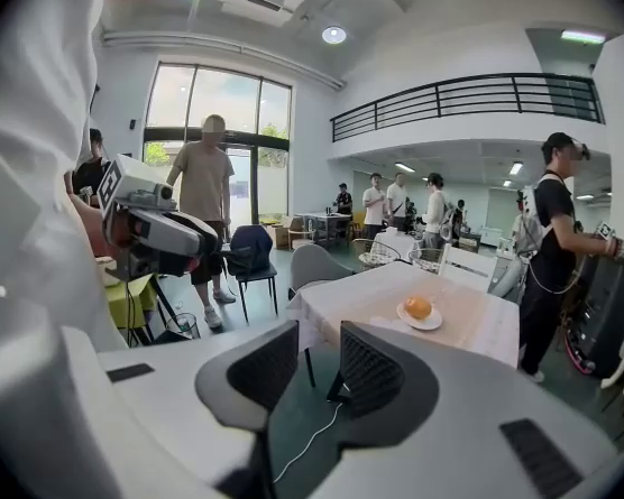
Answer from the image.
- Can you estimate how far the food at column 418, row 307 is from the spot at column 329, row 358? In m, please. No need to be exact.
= 1.0
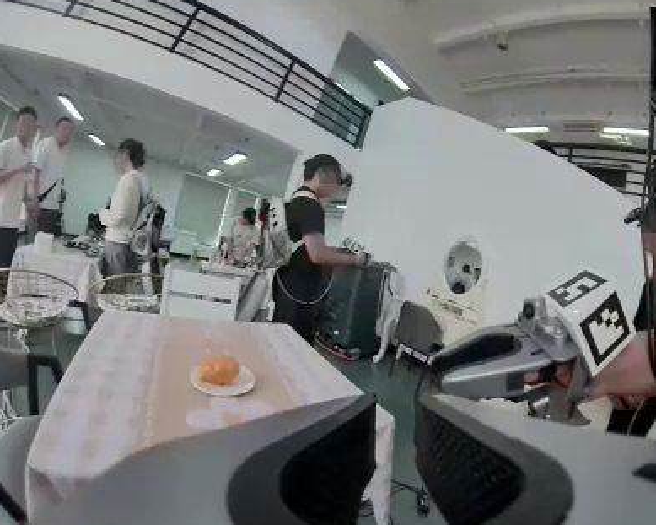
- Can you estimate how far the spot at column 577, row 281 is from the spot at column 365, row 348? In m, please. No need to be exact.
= 2.7
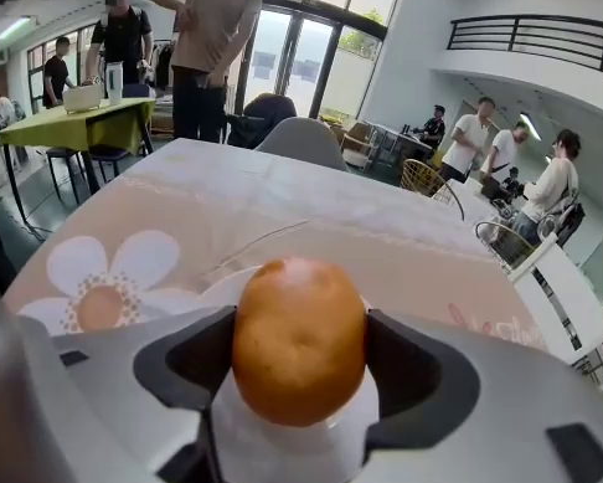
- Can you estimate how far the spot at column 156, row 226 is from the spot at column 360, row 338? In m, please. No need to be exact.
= 0.2
